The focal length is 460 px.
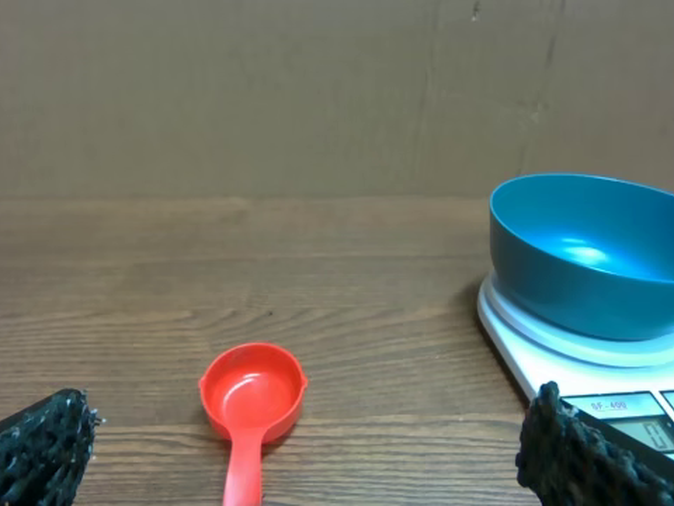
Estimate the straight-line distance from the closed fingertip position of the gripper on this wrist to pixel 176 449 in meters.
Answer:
0.219

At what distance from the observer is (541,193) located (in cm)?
40.7

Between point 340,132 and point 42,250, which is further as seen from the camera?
point 340,132

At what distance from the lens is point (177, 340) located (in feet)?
1.173

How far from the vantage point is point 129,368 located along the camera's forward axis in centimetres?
32.9

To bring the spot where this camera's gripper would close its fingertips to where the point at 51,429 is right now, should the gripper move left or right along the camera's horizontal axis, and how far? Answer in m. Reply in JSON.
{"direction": "left", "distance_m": 0.045}

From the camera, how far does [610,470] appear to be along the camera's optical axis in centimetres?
7.1

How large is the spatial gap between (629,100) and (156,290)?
1.996 ft

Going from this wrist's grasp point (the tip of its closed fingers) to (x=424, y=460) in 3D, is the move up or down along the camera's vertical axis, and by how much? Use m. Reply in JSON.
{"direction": "down", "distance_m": 0.091}

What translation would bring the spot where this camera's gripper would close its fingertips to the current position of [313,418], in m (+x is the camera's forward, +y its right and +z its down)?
(0.205, -0.010, 0.075)

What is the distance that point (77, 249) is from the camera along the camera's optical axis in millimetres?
474

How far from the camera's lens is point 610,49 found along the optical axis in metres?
0.558

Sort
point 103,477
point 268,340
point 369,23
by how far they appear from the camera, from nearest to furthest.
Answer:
point 103,477
point 268,340
point 369,23

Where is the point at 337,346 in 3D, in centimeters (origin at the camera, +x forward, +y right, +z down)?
(36.0, 0.0, 7.4)

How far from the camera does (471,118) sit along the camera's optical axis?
585mm

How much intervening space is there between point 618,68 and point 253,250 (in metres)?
0.493

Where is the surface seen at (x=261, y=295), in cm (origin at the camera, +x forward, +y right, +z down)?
(41.5, -6.9, 3.9)

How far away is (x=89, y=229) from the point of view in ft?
1.693

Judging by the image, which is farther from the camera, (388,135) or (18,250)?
(388,135)

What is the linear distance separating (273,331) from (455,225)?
0.281m

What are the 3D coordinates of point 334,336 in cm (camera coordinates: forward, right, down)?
(37.0, -0.2, 6.8)

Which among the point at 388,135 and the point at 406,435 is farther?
the point at 388,135

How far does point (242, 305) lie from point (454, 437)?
20.5 cm

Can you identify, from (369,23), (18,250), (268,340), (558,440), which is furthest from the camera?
(369,23)

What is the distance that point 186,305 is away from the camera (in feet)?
1.306

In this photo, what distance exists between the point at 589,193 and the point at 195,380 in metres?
0.361

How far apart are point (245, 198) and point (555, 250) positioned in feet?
1.229
